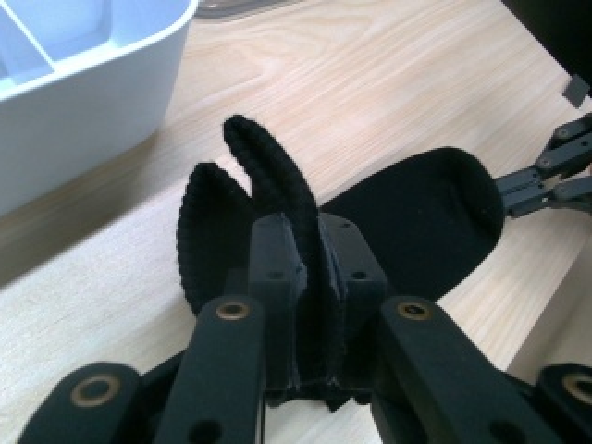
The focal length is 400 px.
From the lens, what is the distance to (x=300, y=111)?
0.255 m

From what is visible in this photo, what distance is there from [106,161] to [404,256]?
170 mm

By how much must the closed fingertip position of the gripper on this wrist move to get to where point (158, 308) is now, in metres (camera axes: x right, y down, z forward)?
(-0.062, 0.031, 0.061)

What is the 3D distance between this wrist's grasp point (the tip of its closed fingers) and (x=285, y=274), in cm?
3.6

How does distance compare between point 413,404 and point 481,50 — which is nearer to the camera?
point 413,404

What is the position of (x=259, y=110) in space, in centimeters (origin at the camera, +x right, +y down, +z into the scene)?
(-2.2, -6.7, 24.1)

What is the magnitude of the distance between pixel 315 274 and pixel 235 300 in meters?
0.028

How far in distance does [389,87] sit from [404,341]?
267 mm

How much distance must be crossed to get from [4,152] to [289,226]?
9.6 centimetres

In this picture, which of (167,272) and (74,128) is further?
(167,272)

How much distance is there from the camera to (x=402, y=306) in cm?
7.5

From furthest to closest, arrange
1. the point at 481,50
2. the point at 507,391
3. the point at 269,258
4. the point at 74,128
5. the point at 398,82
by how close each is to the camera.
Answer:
1. the point at 481,50
2. the point at 398,82
3. the point at 74,128
4. the point at 269,258
5. the point at 507,391

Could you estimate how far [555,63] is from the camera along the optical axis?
422 mm

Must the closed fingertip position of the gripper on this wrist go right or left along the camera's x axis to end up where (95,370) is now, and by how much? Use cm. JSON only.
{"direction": "left", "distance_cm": 3.0}

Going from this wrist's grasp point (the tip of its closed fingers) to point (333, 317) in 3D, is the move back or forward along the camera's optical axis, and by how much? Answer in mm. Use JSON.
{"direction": "back", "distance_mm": 32}

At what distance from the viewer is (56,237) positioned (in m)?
0.167

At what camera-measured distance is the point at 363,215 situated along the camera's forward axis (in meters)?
0.238

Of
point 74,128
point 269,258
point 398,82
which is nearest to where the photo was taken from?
point 269,258

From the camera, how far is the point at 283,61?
0.871 ft

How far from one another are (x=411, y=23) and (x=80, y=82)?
0.306 metres

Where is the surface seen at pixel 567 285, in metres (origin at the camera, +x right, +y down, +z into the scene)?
(0.191, 0.045, 0.299)

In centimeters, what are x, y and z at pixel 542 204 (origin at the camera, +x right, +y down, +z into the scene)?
(15.3, -1.1, 26.2)

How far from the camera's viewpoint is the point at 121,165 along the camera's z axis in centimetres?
19.2

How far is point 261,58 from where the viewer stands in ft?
0.848

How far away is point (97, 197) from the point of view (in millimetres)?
181

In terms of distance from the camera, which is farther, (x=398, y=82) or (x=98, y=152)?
(x=398, y=82)

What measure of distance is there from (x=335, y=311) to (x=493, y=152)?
0.290m
